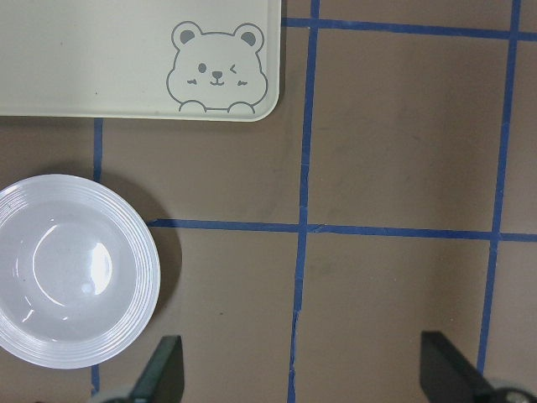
1. If you pull the white round plate near (71,274) toward the centre of the photo, on which side of it are you, left or right?
right
2. Should a person facing the camera turn right to look at the pale tray near (101,68)?
yes
